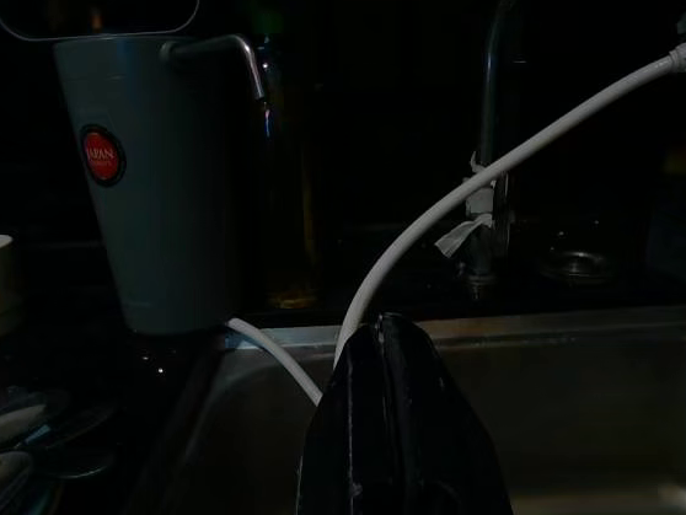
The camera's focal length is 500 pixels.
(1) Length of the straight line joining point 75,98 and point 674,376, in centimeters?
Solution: It's about 58.1 cm.
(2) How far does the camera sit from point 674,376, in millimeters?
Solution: That's 467 mm.
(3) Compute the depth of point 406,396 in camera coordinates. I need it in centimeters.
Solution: It's 7.5 cm away.
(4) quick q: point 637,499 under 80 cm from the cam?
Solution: Yes.
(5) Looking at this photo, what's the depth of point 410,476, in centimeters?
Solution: Approximately 6.4 cm.
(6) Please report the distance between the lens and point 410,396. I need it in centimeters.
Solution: Looks like 7.5 cm.
